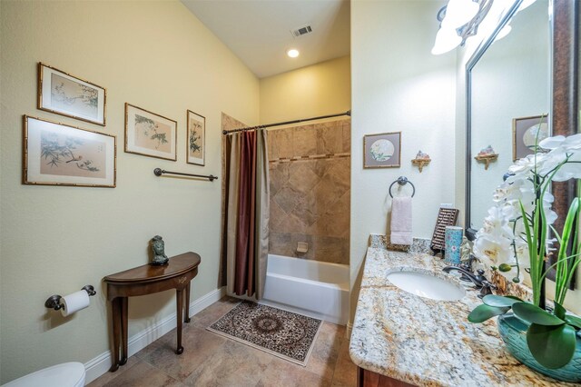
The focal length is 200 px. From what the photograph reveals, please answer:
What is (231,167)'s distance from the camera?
226cm

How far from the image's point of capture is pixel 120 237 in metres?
1.42

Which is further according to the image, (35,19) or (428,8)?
(428,8)

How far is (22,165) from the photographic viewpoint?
1025mm

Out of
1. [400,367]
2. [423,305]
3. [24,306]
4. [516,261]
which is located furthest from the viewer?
[24,306]

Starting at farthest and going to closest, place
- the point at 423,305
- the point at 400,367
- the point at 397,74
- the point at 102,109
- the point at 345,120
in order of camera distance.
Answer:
1. the point at 345,120
2. the point at 397,74
3. the point at 102,109
4. the point at 423,305
5. the point at 400,367

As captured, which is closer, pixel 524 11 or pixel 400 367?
pixel 400 367

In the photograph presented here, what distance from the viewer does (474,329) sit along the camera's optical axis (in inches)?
24.3

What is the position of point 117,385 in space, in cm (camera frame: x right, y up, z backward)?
(-109, -122, -125)

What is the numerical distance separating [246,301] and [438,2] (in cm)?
318

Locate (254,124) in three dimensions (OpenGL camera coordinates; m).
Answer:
(-0.53, 1.02, -2.93)

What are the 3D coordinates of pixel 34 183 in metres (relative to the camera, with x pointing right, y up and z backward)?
(-1.38, 0.06, -1.06)

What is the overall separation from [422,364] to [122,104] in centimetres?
210

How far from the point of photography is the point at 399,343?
55cm

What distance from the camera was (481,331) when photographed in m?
0.61

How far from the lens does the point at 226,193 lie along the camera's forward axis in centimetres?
235

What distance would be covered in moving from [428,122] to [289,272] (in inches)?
86.1

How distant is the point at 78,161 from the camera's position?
3.98 feet

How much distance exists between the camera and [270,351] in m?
1.53

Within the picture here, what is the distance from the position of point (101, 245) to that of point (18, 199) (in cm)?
46

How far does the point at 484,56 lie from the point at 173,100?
88.6 inches

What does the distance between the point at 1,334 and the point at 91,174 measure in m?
0.88

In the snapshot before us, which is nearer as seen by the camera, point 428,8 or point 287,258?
point 428,8
